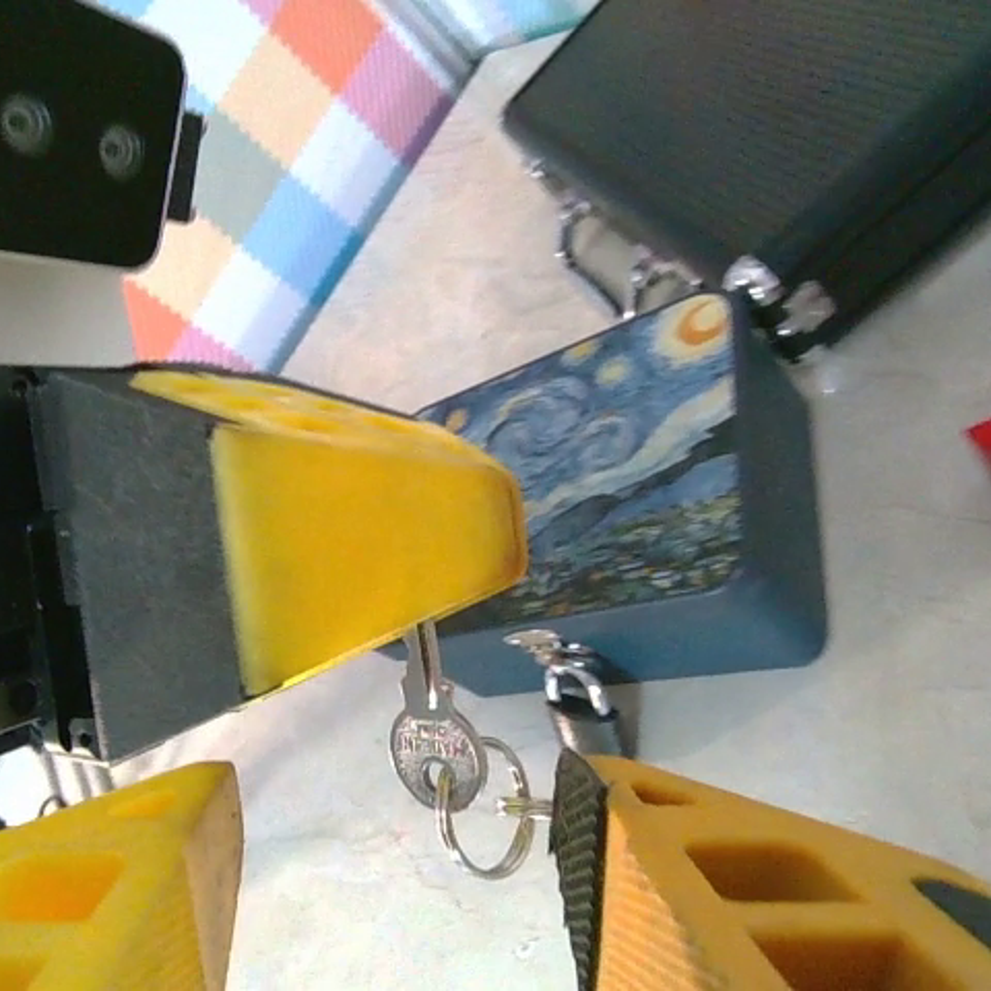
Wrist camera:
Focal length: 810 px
The black case at column 812, row 145: how far above or below the gripper axis, as the wrist camera sees it?
A) 6 cm up
B) 6 cm down
A)

What distance is the key at column 428, row 727 from the camera at?
A) 3 cm
B) 22 cm
C) 12 cm
D) 6 cm
C)

Along the line the hand is pointing, how far ahead of the fingertips does the starry-night box at column 663, row 475 lie?
A) 37 cm
B) 19 cm
B)

The black case at column 812, row 145: still ahead of the fingertips after they advance 40 cm in the direction they face?
A) No
B) Yes
A)

What's the left-right separation from the fingertips to the black case at column 812, row 145?
A) 17 cm right
B) 17 cm left
A)

The starry-night box at column 663, row 475 sits on which side of the fingers, left or right?
A) left
B) right
B)

